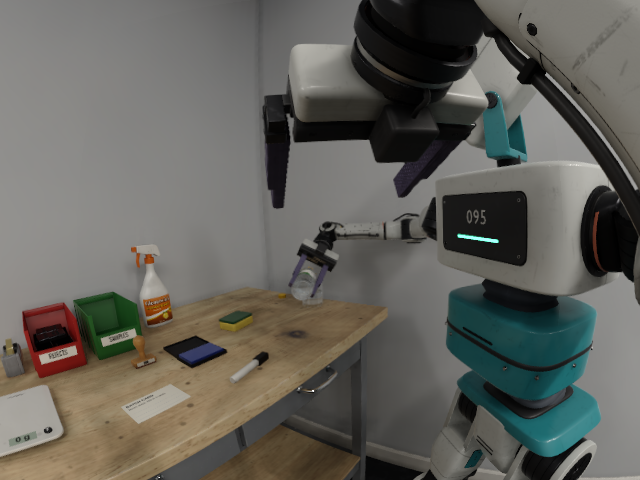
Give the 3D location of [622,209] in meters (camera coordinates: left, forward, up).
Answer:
(-0.329, 0.221, 0.033)

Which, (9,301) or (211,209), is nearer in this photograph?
(9,301)

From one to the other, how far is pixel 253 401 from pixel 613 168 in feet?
1.949

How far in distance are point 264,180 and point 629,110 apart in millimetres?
1502

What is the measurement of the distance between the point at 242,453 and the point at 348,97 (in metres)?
1.395

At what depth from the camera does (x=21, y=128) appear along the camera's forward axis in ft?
1.935

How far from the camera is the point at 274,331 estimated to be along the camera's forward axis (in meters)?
0.860

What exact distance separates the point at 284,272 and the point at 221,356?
0.790 m

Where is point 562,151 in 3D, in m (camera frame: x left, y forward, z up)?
(-0.776, 0.750, 0.283)

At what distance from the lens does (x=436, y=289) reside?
106.2 centimetres

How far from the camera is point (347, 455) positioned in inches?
41.70

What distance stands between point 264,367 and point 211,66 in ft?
4.127

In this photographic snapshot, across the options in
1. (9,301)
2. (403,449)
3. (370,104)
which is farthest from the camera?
(403,449)

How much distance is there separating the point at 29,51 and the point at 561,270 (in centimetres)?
141.3

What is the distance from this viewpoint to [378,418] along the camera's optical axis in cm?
126.0

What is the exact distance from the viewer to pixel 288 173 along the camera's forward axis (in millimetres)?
1391

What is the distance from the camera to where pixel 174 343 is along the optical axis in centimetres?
73.9

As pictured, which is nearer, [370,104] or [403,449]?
[370,104]

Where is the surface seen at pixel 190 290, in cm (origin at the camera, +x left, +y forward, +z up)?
(52.4, 116.7, -20.4)

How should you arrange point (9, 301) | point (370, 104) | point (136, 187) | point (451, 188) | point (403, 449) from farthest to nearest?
point (403, 449)
point (136, 187)
point (9, 301)
point (451, 188)
point (370, 104)

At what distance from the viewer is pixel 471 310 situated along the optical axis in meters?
0.460

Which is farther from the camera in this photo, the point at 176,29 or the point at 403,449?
the point at 403,449

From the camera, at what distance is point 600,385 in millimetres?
699
